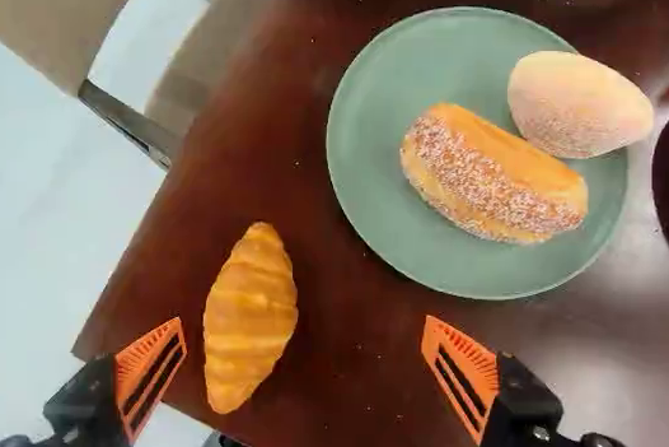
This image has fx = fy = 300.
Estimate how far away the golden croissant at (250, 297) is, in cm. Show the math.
Real size ≈ 12.8 cm
Edges: (250, 226), (250, 394)
Apparent size = 394 - 226 = 168 px
Distance = focal length · real size / apparent size = 300 · 12.8 / 168 = 22.9 cm
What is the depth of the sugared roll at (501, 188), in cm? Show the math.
Real size ≈ 13.3 cm
Edges: (406, 134), (570, 228)
Apparent size = √((570 - 406)² + (228 - 134)²) = 189 px
Distance = focal length · real size / apparent size = 300 · 13.3 / 189 = 21.1 cm
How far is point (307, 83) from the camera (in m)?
0.280
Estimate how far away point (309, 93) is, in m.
0.279
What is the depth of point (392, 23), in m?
0.285
